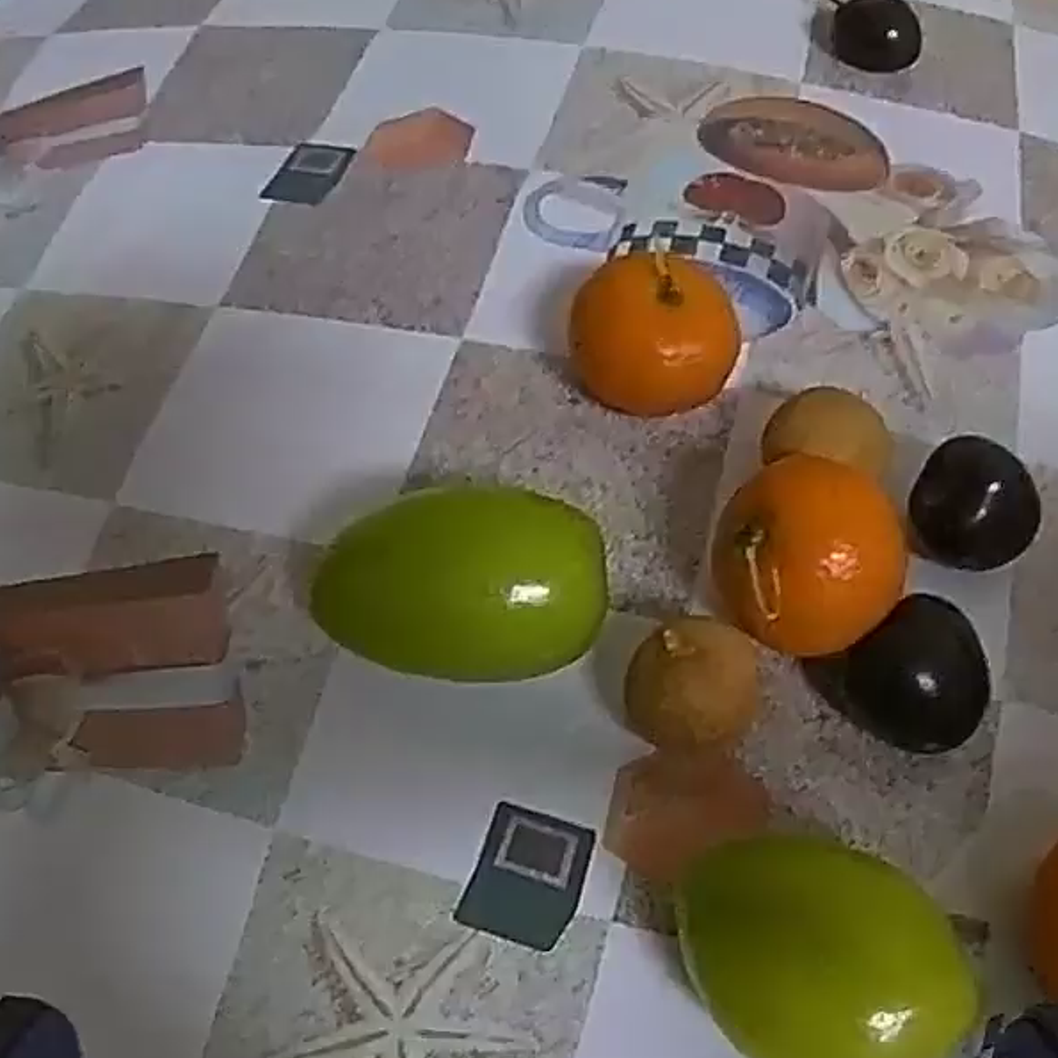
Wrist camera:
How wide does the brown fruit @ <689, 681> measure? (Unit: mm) around 24 millimetres
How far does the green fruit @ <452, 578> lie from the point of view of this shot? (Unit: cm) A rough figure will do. around 19 centimetres
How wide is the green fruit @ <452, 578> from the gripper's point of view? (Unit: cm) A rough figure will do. around 4 centimetres
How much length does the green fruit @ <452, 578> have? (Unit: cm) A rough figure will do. around 5 centimetres
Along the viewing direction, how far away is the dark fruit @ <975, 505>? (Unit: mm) around 202 millimetres
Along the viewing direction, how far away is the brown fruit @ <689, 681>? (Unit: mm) around 191 millimetres
